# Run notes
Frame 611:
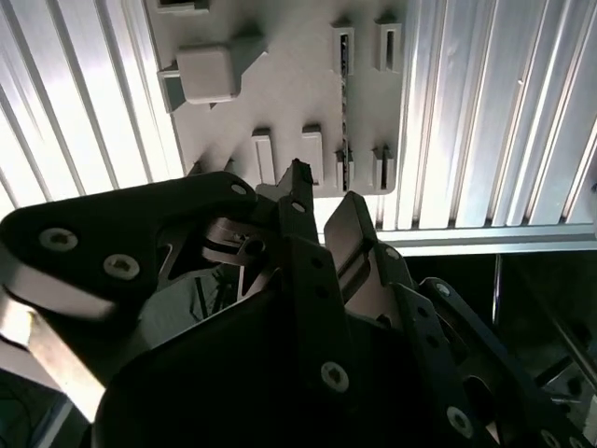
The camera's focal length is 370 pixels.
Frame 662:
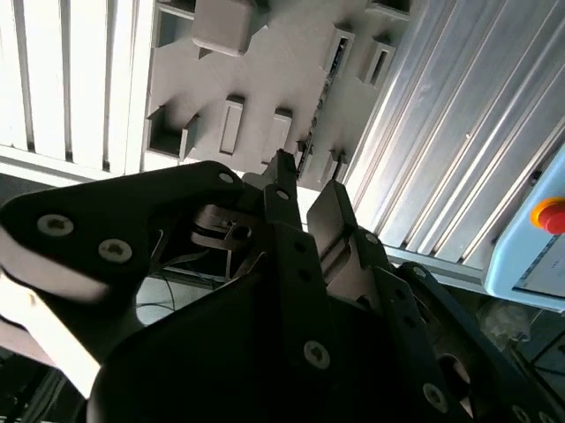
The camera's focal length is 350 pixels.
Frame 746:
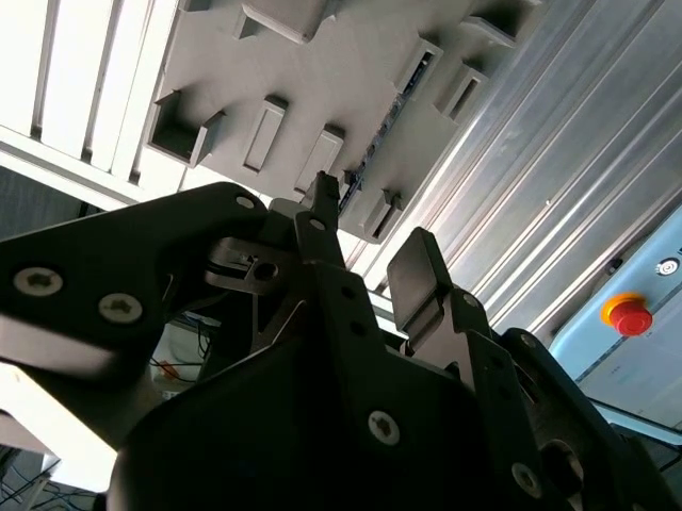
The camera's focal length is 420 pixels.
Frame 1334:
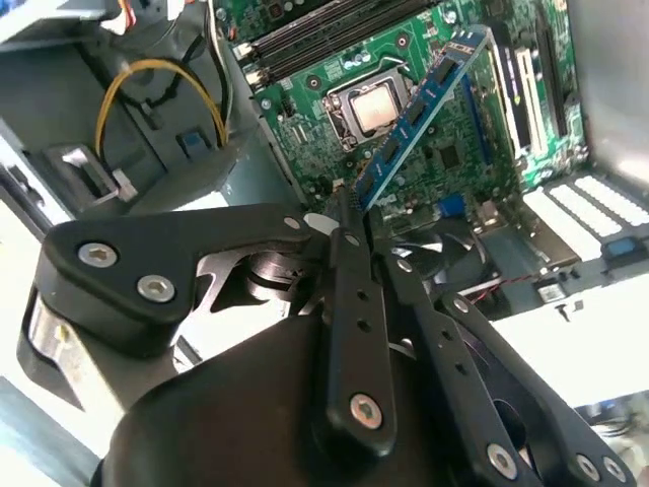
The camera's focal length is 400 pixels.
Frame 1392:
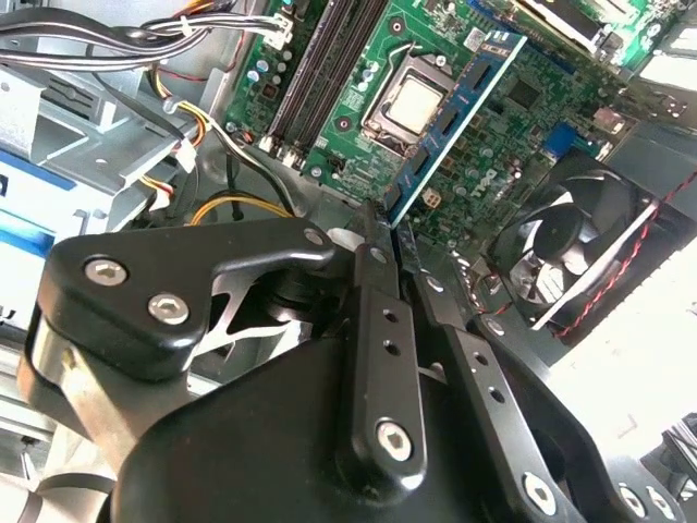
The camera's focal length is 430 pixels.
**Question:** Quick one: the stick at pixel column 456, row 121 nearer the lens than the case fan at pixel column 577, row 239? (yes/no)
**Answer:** yes

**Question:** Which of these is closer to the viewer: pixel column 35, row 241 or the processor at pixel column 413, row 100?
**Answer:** pixel column 35, row 241

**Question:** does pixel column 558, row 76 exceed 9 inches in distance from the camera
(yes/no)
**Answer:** yes

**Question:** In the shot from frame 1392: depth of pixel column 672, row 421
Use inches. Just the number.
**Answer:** 20.1

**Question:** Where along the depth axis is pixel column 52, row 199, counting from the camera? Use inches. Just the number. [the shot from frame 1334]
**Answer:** 8.3

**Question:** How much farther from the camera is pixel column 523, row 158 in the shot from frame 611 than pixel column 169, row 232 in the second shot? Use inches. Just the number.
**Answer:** 10.2

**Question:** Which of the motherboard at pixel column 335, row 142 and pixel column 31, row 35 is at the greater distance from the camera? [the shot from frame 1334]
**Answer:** motherboard at pixel column 335, row 142

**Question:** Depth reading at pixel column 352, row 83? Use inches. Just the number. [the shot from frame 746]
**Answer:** 11.8

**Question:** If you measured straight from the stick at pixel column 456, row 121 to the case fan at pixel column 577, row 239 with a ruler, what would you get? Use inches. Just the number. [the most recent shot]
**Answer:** 5.3

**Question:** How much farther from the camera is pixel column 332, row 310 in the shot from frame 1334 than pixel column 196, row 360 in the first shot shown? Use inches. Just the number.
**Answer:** 0.9

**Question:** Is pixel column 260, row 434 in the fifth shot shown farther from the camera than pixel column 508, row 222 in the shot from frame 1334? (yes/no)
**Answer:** no

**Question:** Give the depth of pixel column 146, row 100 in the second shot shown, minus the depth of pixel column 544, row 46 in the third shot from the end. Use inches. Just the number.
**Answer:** 2.0

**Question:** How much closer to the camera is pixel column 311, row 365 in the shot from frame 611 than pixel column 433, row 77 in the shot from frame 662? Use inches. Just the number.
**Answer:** 10.1

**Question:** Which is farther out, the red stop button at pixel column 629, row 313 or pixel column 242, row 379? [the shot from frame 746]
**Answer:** red stop button at pixel column 629, row 313

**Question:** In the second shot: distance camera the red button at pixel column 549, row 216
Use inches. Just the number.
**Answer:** 13.4

